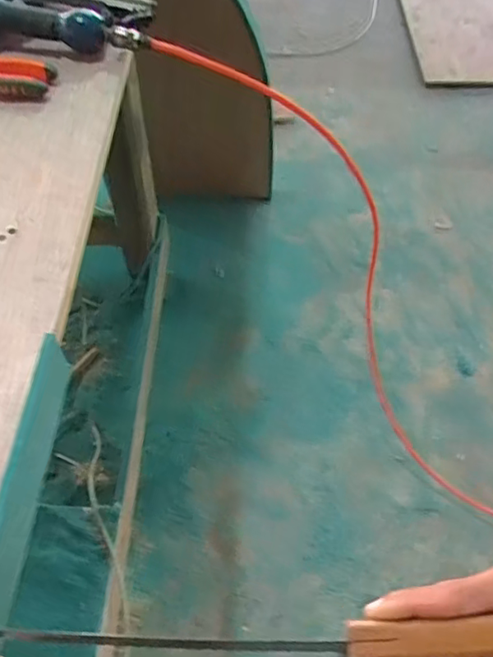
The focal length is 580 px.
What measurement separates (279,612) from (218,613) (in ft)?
0.394

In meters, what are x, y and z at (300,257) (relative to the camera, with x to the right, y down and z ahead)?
(0.152, -0.199, 1.675)

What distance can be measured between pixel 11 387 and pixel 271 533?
2.869ft

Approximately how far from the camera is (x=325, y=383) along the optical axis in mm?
1401

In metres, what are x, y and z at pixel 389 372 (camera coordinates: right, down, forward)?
(0.350, 0.110, 1.435)

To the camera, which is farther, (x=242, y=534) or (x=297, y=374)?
(x=297, y=374)

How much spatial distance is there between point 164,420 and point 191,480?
162 mm

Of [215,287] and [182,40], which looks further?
[215,287]

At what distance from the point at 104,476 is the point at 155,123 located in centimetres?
91.1

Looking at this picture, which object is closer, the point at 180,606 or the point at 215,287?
the point at 180,606

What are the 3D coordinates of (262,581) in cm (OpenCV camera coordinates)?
(3.2, 51.1, 114.3)

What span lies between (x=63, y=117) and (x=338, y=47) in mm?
1825

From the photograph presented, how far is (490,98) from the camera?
6.582ft

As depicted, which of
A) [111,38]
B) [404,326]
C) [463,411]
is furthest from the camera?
[404,326]

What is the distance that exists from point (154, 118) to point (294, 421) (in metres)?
0.849

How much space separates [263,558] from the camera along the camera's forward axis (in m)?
1.172

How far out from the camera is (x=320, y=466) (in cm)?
127.3

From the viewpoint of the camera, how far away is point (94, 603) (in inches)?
36.11

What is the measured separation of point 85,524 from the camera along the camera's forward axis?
0.967m

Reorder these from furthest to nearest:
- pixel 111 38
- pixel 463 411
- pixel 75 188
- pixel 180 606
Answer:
pixel 463 411 → pixel 180 606 → pixel 111 38 → pixel 75 188

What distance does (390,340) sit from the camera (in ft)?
4.912

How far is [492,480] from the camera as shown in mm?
1246

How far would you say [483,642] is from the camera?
0.296m
